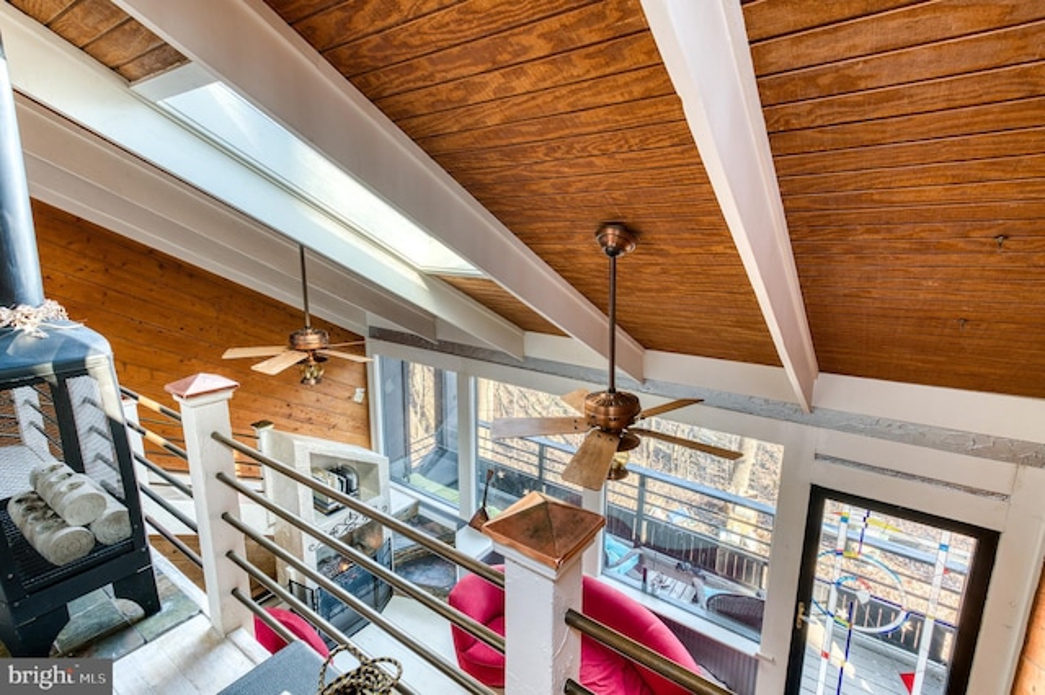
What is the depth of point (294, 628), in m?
2.208
